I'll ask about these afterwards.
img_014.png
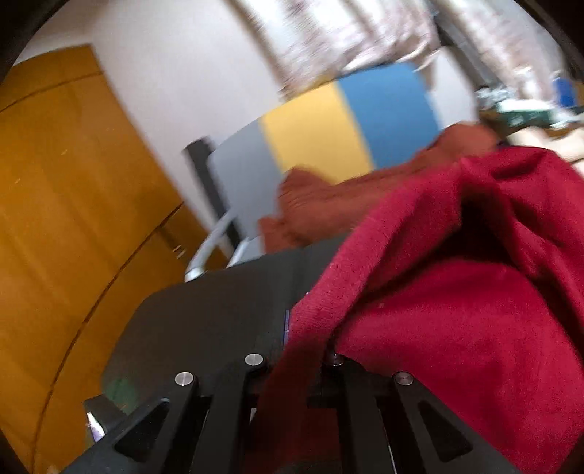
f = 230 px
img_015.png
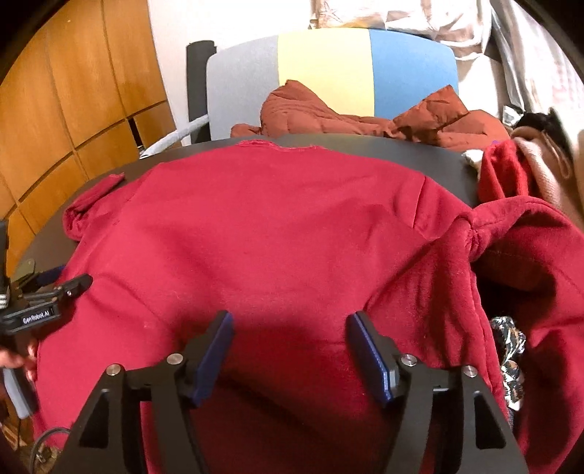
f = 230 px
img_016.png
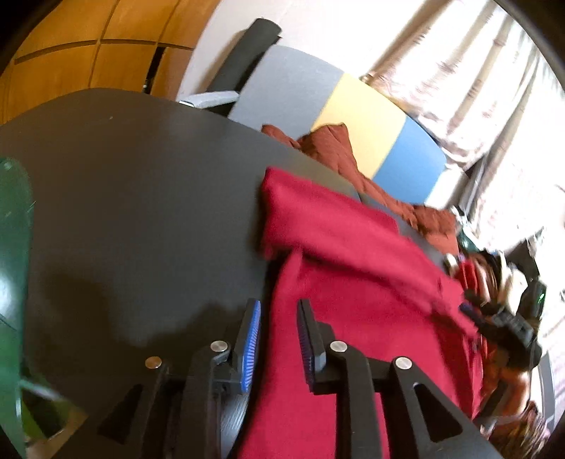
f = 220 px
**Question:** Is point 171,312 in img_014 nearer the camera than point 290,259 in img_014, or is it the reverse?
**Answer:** point 290,259 in img_014

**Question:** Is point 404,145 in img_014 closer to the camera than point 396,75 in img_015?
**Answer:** no

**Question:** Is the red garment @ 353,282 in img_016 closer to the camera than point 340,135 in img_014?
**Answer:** yes

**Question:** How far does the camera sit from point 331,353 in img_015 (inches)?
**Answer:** ~4.4 inches

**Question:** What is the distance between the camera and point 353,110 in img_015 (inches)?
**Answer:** ~28.7 inches

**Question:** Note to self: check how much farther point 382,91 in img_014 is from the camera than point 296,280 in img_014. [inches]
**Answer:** ~8.2 inches

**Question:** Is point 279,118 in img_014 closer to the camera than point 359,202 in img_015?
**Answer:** no

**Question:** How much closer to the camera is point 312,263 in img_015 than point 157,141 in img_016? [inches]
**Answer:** 4.5 inches

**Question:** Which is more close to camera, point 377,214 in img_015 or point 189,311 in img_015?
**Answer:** point 189,311 in img_015

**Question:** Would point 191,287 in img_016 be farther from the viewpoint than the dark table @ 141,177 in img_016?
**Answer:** no

